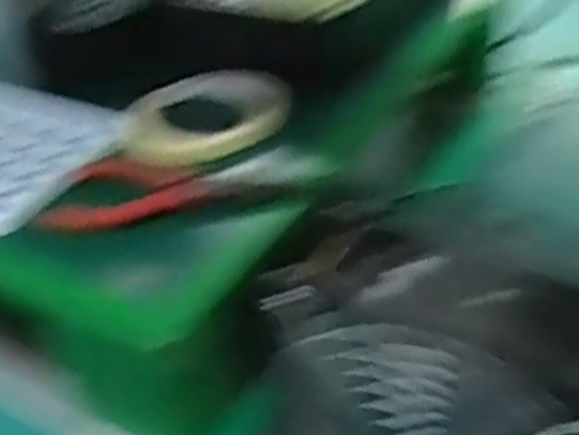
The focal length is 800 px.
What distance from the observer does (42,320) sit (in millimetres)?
433

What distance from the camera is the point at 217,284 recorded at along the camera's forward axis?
41.2 centimetres

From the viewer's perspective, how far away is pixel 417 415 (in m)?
0.32

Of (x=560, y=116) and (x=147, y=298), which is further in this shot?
(x=560, y=116)

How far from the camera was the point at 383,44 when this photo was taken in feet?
1.89

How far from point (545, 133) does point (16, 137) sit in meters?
0.41

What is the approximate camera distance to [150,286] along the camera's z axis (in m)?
0.41

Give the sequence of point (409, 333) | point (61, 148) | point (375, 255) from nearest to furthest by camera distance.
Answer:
point (409, 333) < point (375, 255) < point (61, 148)

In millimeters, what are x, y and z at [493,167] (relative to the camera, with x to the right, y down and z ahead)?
(162, -39, 641)

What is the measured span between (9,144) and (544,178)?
411 millimetres

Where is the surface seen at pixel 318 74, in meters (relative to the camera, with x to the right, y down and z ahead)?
(0.019, -0.093, 0.521)

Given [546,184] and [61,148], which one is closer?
[61,148]

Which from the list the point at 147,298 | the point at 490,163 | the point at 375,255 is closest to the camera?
the point at 375,255

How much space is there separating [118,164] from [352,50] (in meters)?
0.17

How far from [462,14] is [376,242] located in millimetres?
345

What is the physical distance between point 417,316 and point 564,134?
0.41m

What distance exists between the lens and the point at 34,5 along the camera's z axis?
1.946 feet

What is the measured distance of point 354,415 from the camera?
0.33m

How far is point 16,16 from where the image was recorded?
0.62 metres

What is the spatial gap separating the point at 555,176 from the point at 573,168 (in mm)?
15

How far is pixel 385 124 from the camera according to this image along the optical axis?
579 mm

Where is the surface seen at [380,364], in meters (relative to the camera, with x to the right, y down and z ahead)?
(0.035, 0.057, 0.310)

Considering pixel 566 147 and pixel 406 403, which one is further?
pixel 566 147
